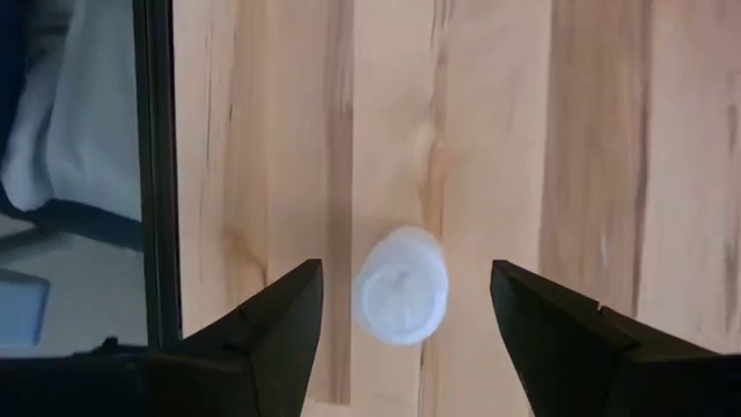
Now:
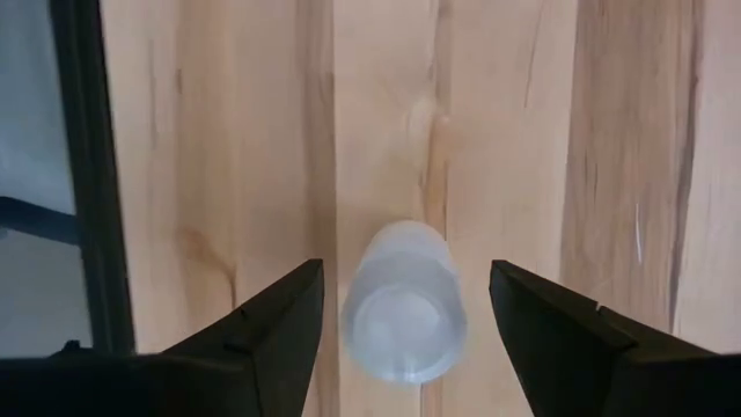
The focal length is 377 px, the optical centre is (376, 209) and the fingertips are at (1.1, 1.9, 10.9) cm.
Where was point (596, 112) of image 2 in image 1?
[567, 142]
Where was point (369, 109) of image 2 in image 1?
[381, 134]
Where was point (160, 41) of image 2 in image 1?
[217, 80]
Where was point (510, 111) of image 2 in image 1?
[495, 139]
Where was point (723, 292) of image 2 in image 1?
[677, 292]
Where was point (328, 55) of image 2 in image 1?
[349, 90]
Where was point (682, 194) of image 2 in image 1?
[640, 208]
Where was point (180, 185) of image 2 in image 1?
[226, 195]
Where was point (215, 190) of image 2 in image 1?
[254, 199]
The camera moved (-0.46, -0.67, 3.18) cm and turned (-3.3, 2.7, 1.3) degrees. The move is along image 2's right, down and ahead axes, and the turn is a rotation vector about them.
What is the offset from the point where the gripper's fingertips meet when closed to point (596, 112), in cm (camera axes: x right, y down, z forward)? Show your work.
Same point in image 1: (567, 142)
Lens distortion: small
With the camera's turn undone = (567, 142) rotated by (3.3, -2.7, -1.3) degrees = (546, 117)
Shift in x = 546 − 596 = -50 px
Pixels from centre = 546 − 376 = 170 px
Depth = (focal length × move right − pixels from centre × move ahead) / shift = (377 × (-0.46) − 170 × 3.18) / (-50) = (-173.42 − 540.6) / (-50) = -714.02 / (-50) = 14.3 cm
Right of the camera ≈ 8.5 cm
Down from the camera ≈ -3.7 cm
Offset = (right, down, depth) − fingertips = (8.5, -3.7, 14.3) − (1.1, 1.9, 10.9) = (7.4, -5.6, 3.4) cm
Between the fingers? no
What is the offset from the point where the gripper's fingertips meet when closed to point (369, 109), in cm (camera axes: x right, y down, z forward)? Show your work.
Same point in image 1: (381, 134)
Lens distortion: small
With the camera's turn undone = (381, 134) rotated by (3.3, -2.7, -1.3) degrees = (361, 111)
Shift in x = 361 − 369 = -8 px, too small to triangulate
Depth ≈ 14.4 cm
Right of the camera = (x − centre x) × depth / focal length = (369 − 376) × 14.4 / 377 = -0.3 cm
Down from the camera = (y − centre y) × depth / focal length = (109 − 209) × 14.4 / 377 = -3.8 cm
Offset = (right, down, depth) − fingertips = (-0.3, -3.8, 14.4) − (1.1, 1.9, 10.9) = (-1.4, -5.7, 3.5) cm
Between the fingers? no
